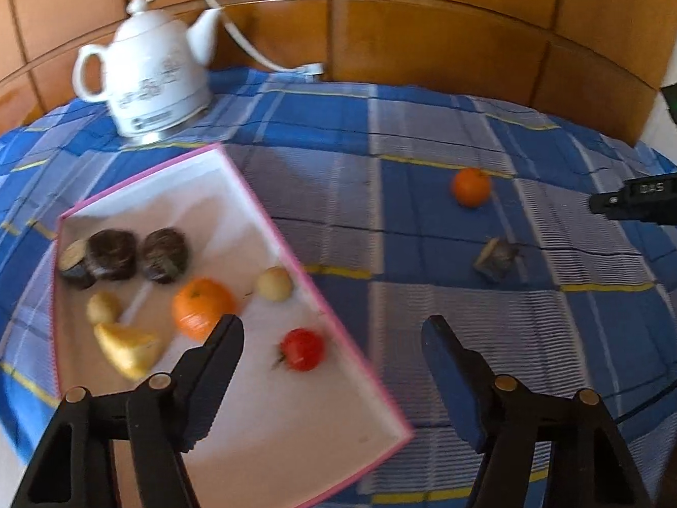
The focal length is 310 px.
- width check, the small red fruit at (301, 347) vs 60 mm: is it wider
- No.
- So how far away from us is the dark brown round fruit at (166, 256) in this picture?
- About 204 mm.
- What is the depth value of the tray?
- About 149 mm.
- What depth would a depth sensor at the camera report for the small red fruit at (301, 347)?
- About 167 mm.
